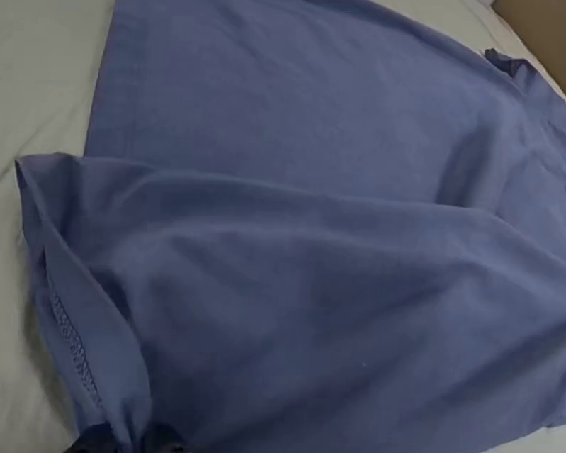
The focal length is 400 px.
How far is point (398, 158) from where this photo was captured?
0.785ft

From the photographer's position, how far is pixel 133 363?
0.10 metres

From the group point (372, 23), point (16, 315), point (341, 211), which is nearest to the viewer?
point (16, 315)

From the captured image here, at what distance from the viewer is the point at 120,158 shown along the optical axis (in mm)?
150

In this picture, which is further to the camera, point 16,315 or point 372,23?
point 372,23

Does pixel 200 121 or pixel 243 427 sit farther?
pixel 200 121

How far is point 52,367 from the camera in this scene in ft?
0.32

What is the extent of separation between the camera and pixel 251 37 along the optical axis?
249 millimetres

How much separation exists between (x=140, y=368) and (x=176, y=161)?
92 mm

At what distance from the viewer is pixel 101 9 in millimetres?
208

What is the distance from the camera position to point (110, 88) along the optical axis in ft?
0.56

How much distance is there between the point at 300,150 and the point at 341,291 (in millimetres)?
77

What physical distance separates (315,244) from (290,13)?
0.21 meters

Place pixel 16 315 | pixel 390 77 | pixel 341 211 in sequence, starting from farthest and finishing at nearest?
1. pixel 390 77
2. pixel 341 211
3. pixel 16 315

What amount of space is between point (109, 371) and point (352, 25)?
0.33m

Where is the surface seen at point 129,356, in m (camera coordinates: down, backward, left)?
(0.037, -0.103, 0.041)

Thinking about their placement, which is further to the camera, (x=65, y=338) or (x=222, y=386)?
(x=222, y=386)

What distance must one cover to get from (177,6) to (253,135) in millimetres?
120

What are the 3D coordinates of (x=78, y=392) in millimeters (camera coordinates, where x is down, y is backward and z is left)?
(46, -93, 53)

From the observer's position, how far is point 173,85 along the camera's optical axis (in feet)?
0.63

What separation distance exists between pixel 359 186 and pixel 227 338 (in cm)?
11.3

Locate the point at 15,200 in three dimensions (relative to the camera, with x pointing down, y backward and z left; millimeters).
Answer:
(-11, -119, 92)

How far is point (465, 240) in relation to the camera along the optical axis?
0.21 m
